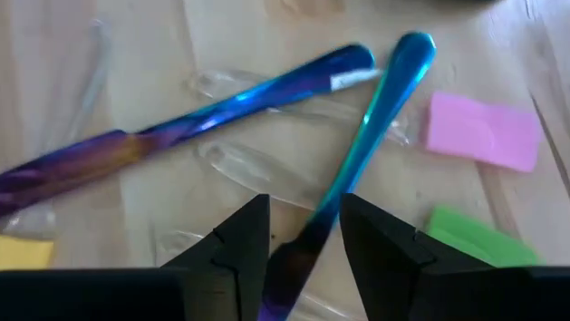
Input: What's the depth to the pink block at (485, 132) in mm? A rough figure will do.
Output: 151 mm
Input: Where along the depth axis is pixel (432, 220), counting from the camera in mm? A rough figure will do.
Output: 142 mm
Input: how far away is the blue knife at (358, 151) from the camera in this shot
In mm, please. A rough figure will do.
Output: 146 mm
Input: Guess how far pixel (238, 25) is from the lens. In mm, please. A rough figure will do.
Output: 158 mm
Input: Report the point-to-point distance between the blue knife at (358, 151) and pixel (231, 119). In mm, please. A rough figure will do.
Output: 65 mm
